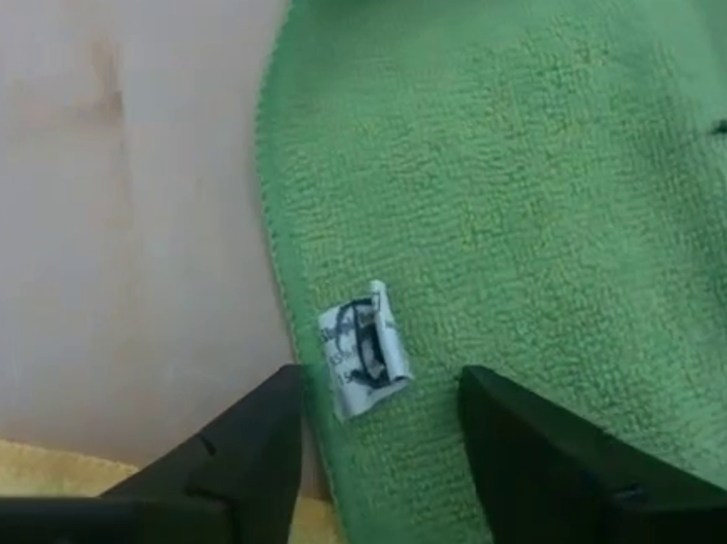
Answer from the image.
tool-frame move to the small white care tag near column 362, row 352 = left: 0.3 centimetres, up: 0.6 centimetres, forward: 0.2 centimetres
